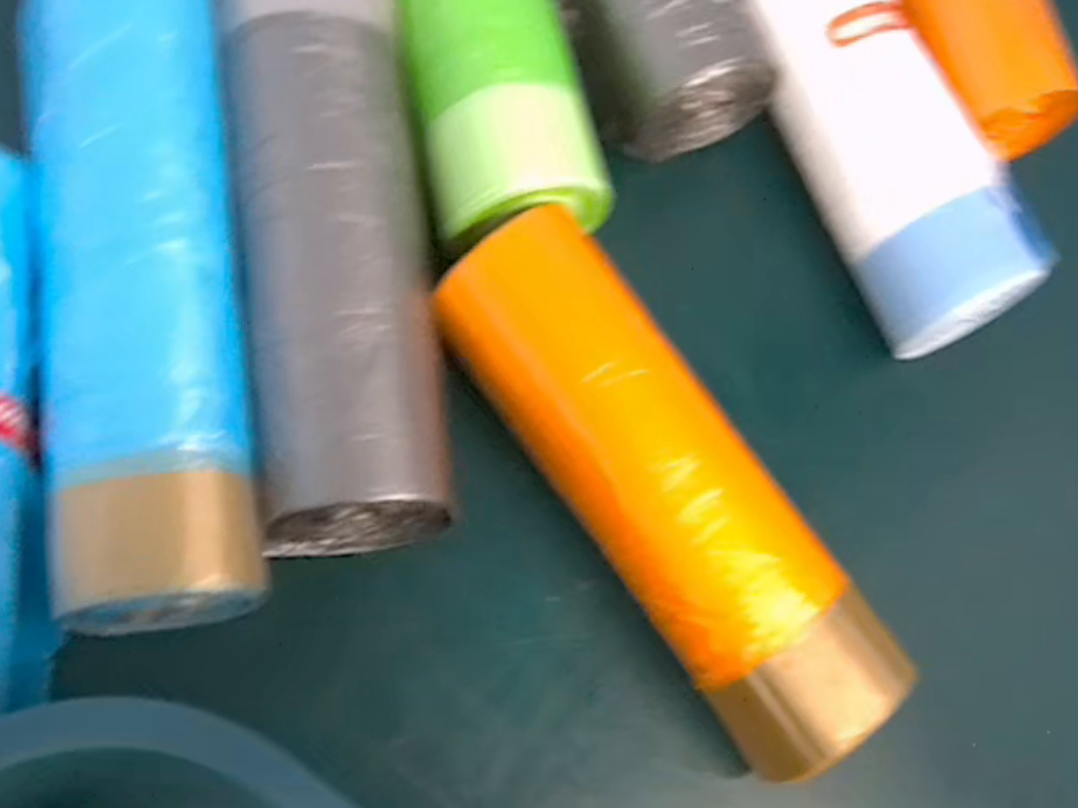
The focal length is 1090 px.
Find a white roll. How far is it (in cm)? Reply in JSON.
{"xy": [946, 252], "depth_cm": 30.1}
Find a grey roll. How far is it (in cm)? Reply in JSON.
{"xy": [666, 29], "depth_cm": 29.5}
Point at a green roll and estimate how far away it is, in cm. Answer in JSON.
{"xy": [505, 118], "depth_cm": 27.4}
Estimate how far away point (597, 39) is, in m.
0.30
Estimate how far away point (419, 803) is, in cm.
26.3
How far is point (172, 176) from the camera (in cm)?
24.8
